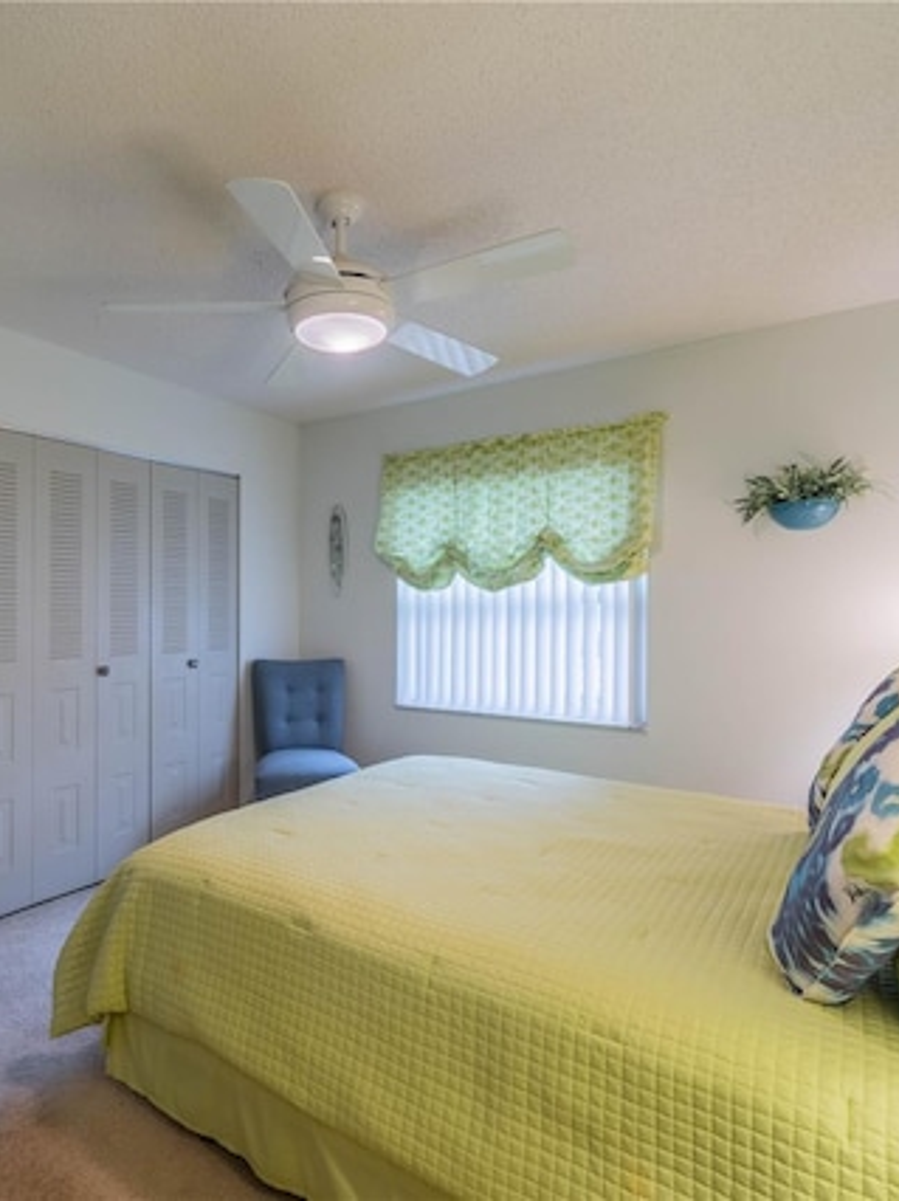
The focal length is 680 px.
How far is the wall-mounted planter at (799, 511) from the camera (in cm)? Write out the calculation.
Opposite edges: (765, 513), (842, 505)
Actual size ≈ 30.6 cm
Size in pixels = √((842 - 765)² + (513 - 505)²) = 77 px
Distance from the camera = focal length · actual size / size in pixels = 680 · 30.6 / 77 = 270.2 cm
